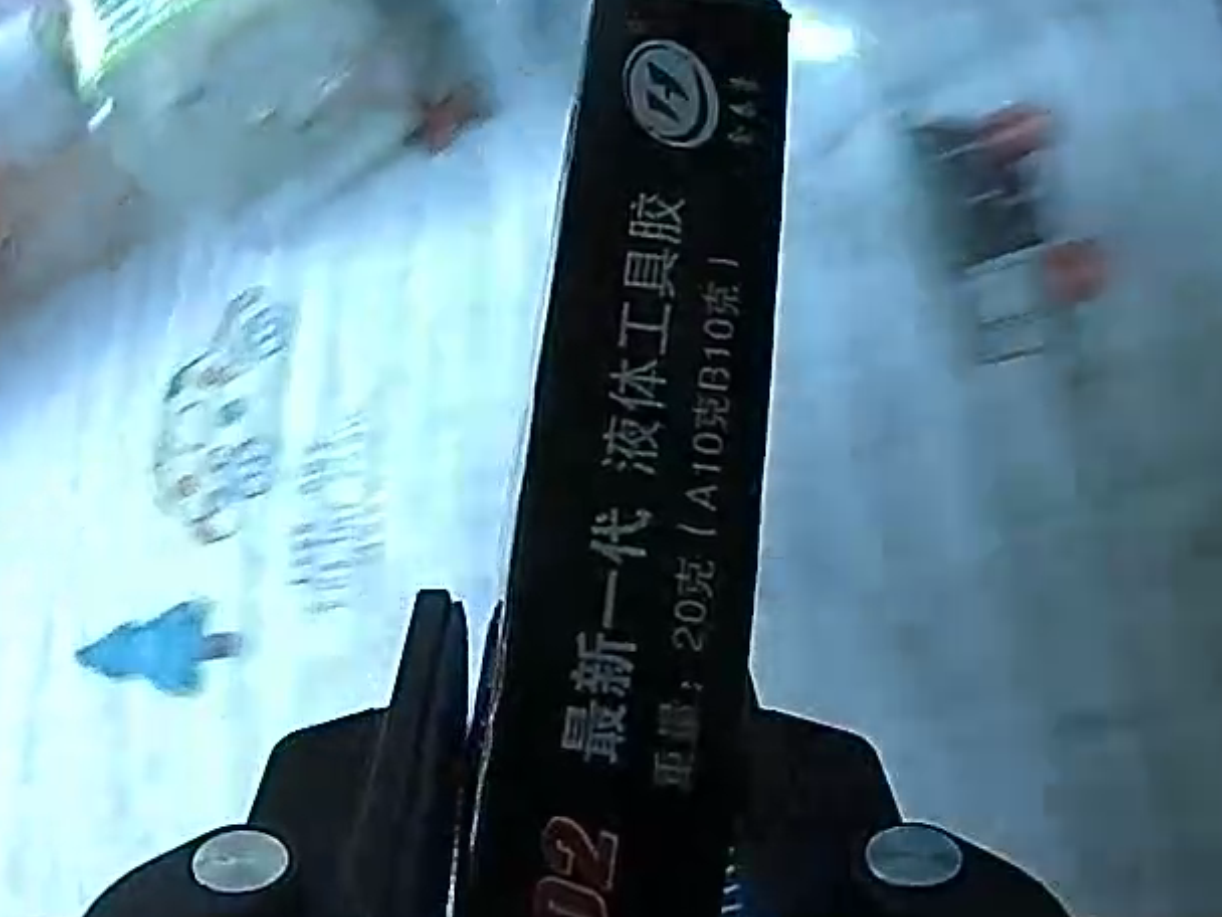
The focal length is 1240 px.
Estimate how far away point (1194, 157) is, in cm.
18.2
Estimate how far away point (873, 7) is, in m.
0.224
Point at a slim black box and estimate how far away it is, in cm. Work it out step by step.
Pixel: (622, 634)
Opposite edges: (490, 662), (751, 698)
Span in the image = √((751 − 490)² + (698 − 662)²) = 263 px
Physical span ≈ 2.0 cm
Depth = focal length × physical span / span in the image = 1240 × 2.0 / 263 = 9.4 cm
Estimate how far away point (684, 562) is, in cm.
9.4
